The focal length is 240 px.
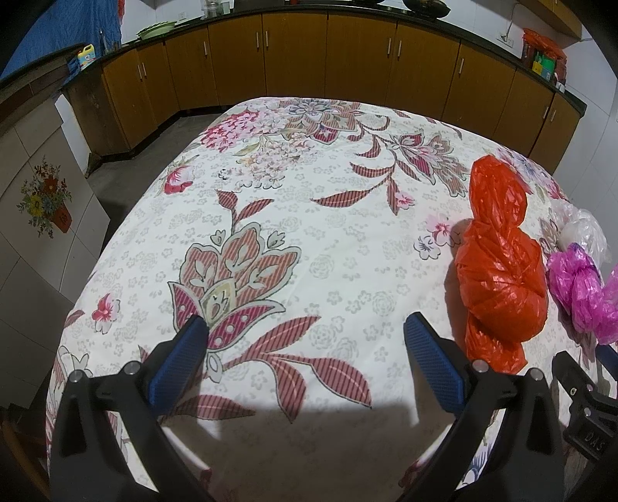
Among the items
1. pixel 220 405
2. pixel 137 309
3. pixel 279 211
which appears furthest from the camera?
pixel 279 211

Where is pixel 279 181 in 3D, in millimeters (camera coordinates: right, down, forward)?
(-22, -54, 174)

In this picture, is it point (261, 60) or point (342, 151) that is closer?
point (342, 151)

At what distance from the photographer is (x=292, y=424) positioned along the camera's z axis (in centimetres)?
8.4

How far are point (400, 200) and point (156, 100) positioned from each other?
1800 millimetres

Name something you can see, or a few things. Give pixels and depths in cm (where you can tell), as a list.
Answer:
- flower decal (42, 201)
- pink bag (583, 290)
- knotted red plastic bag (498, 266): 8.4 cm
- flowered tablecloth (293, 201): 16.1 cm

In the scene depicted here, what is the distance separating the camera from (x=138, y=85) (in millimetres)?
928

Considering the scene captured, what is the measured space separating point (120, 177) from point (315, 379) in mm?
1608

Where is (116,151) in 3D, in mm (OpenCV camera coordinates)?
(-1325, -699, 1125)

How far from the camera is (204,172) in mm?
183

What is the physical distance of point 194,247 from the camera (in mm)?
138

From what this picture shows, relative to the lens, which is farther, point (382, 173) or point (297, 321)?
point (382, 173)

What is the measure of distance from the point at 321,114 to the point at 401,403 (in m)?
0.276

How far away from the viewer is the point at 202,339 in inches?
3.90

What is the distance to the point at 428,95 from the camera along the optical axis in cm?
105.9

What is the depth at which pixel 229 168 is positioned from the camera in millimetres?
186

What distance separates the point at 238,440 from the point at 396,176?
0.679ft

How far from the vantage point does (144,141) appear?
3.988 feet
